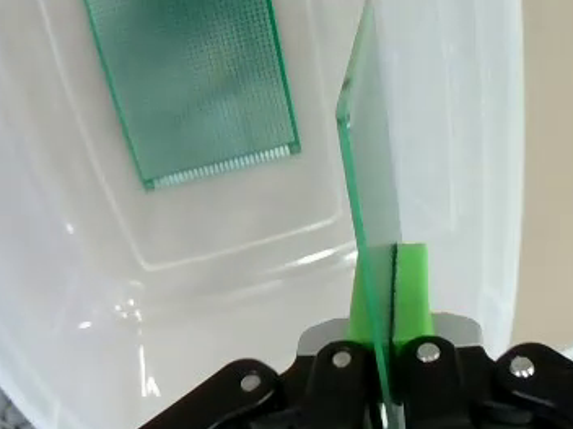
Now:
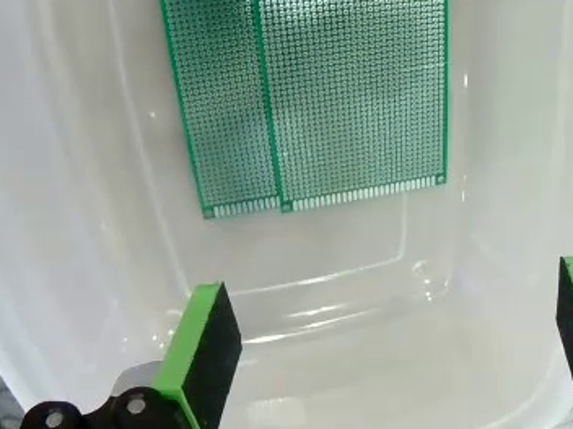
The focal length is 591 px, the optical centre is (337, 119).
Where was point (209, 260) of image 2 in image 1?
[158, 230]
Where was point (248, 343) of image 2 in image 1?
[206, 307]
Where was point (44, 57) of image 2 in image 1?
out of view
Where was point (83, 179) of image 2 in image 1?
[36, 163]
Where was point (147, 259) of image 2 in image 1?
[101, 232]
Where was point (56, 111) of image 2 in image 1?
[5, 104]
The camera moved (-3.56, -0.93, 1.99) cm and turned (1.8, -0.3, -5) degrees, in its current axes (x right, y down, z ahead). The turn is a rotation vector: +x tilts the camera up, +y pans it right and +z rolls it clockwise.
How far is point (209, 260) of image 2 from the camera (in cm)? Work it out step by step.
Match in image 1: (158, 230)
Lens distortion: too large to triangulate
Depth by eye ≈ 27.3 cm
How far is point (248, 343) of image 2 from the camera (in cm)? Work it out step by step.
Match in image 1: (206, 307)
Lens distortion: too large to triangulate
Depth by eye ≈ 30.0 cm
